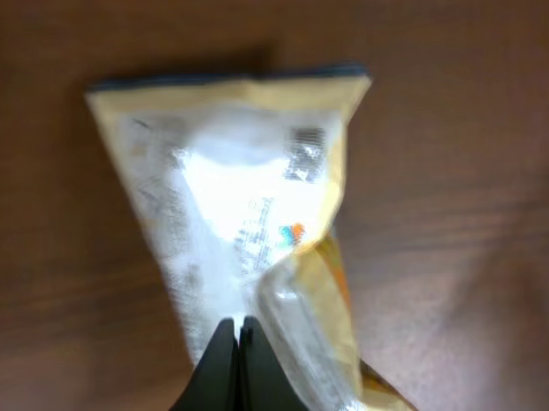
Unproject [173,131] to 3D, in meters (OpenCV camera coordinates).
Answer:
(-0.042, -0.031, 0.152)

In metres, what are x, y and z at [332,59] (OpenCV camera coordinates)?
(0.035, -0.089, 0.230)

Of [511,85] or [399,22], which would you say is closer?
[399,22]

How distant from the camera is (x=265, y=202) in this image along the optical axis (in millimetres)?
168

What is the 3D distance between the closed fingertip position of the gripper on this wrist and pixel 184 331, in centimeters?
13.2

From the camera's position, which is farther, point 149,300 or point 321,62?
point 321,62

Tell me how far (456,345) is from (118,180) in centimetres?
25.3

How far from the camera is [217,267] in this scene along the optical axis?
164 millimetres

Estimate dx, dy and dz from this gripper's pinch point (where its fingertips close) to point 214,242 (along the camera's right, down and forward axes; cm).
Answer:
(-1.7, -1.8, 6.7)

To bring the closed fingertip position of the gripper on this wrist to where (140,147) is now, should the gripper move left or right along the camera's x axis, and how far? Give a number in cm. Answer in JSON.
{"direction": "left", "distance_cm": 4.8}

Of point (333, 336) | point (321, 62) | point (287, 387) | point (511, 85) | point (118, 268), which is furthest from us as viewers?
point (511, 85)

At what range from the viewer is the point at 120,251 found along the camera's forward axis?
0.200 meters

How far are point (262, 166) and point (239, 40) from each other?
0.308ft

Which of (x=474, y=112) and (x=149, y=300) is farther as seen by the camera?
(x=474, y=112)

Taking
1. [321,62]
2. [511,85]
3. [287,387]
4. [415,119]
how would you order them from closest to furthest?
[287,387] < [321,62] < [415,119] < [511,85]

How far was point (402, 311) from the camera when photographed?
257 mm

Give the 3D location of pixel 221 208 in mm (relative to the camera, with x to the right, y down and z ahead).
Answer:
(-23, 1, 161)

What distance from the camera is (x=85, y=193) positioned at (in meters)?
0.192

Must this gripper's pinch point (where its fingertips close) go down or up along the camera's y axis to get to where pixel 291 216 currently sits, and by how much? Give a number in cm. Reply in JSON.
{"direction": "up", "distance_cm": 2.9}

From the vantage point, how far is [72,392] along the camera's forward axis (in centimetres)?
19.6

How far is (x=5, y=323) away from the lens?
7.24 inches

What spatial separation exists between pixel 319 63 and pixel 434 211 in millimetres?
125

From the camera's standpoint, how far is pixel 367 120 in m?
0.240

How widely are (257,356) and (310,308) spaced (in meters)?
0.104

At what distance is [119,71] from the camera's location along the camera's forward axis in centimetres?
19.4

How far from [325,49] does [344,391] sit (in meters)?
0.187

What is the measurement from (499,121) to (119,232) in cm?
26.2
